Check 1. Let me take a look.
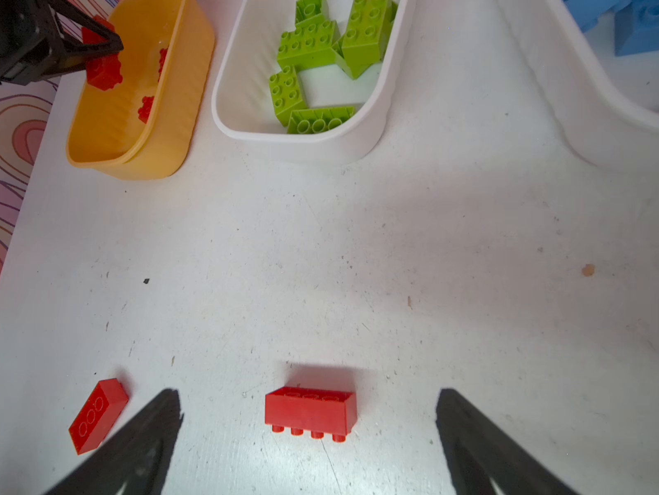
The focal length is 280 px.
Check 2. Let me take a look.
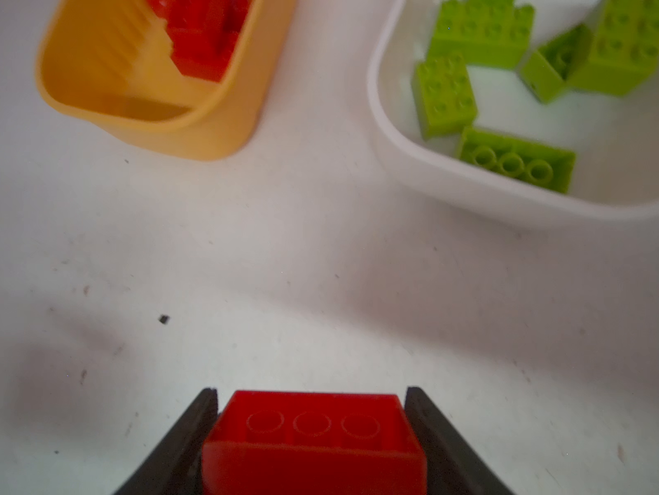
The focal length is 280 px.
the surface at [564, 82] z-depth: 19 centimeters.
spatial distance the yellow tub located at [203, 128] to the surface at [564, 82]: 23 centimeters.
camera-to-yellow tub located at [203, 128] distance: 18 centimeters.
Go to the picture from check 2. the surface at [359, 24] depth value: 24 centimeters.
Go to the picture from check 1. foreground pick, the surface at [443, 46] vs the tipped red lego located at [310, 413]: The tipped red lego located at [310, 413].
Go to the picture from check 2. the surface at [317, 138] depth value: 22 centimeters.
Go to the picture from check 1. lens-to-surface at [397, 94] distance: 26 centimeters.
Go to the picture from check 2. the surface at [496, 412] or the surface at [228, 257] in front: The surface at [496, 412].
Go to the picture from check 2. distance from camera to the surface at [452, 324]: 19 centimeters.
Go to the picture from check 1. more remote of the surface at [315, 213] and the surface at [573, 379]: The surface at [315, 213].
